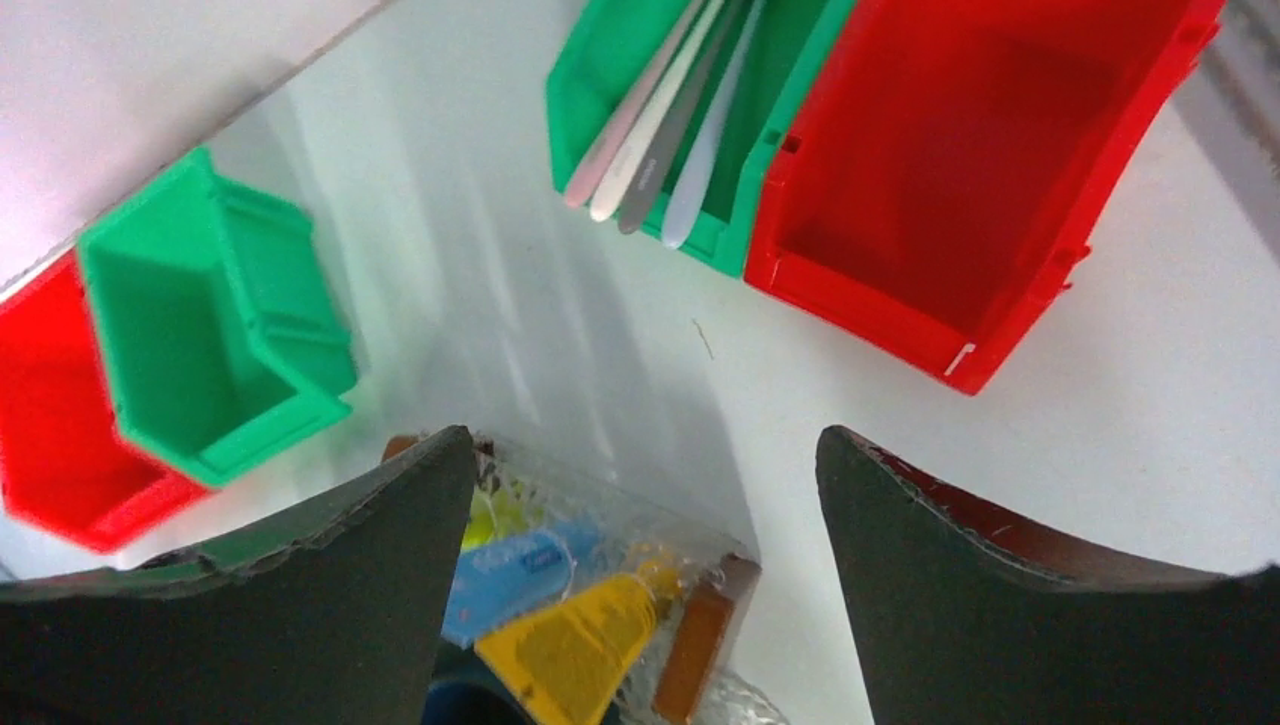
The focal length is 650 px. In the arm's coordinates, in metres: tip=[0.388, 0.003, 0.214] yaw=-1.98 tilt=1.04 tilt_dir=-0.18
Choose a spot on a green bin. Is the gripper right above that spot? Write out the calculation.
Green bin: pixel (224, 340)
Going straight down, the gripper lands at: (789, 439)
Offset right in the image ≈ -0.406 m
Offset up in the image ≈ 0.071 m
Image right, in the arm's axes = (cos(yaw), sin(yaw)) = (cos(-1.98), sin(-1.98)) = (-0.398, -0.917)
Image up, in the arm's axes = (-sin(yaw), cos(yaw)) = (0.917, -0.398)
Move = offset right × image right + offset up × image up = -0.406 × (-0.398, -0.917) + 0.071 × (0.917, -0.398) = (0.227, 0.344) m
Target = tip + move = (0.388, 0.003) + (0.227, 0.344) = (0.615, 0.347) m
Distance to move = √(0.227² + 0.344²) = 0.412 m
Lined up (within 0.02 m)? 0.412 ≥ 0.02, so no
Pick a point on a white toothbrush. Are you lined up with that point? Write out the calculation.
White toothbrush: pixel (615, 182)
Going straight down, the gripper lands at: (789, 439)
Offset right in the image ≈ -0.072 m
Offset up in the image ≈ 0.127 m
Image right, in the arm's axes = (cos(yaw), sin(yaw)) = (cos(-1.98), sin(-1.98)) = (-0.398, -0.917)
Image up, in the arm's axes = (-sin(yaw), cos(yaw)) = (0.917, -0.398)
Move = offset right × image right + offset up × image up = -0.072 × (-0.398, -0.917) + 0.127 × (0.917, -0.398) = (0.145, 0.015) m
Target = tip + move = (0.388, 0.003) + (0.145, 0.015) = (0.533, 0.018) m
Distance to move = √(0.145² + 0.015²) = 0.146 m
Lined up (within 0.02 m)? 0.146 ≥ 0.02, so no
